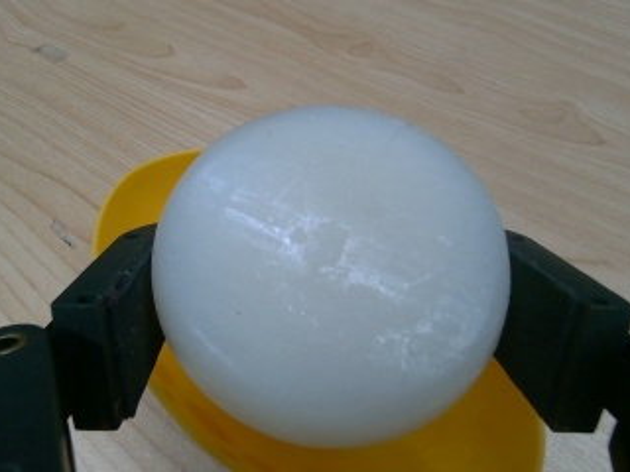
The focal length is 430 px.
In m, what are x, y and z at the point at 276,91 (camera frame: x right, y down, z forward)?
(-0.020, -0.075, 0.219)

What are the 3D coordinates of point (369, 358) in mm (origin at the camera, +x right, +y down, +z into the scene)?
(8, 18, 65)

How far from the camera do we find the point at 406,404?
0.065m

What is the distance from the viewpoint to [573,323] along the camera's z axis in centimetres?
7.0

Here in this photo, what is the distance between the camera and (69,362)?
0.064m

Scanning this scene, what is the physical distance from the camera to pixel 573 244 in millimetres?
180

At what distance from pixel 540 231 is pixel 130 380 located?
6.67 inches

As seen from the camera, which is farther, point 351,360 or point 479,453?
point 479,453

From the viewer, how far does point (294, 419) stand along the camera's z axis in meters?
0.064

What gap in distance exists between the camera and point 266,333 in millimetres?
65

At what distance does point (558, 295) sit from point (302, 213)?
44 millimetres

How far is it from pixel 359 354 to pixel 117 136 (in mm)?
185

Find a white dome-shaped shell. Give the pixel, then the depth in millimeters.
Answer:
(329, 270), 68 millimeters

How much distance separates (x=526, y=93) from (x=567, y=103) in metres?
0.020

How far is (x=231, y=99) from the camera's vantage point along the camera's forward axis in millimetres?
216

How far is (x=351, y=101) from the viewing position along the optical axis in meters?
0.216

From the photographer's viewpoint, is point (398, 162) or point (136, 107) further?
point (136, 107)

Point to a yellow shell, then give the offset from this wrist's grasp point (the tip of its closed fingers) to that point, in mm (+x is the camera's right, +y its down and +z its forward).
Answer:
(152, 193), offset (-48, -19, 9)

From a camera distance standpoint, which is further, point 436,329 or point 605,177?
point 605,177
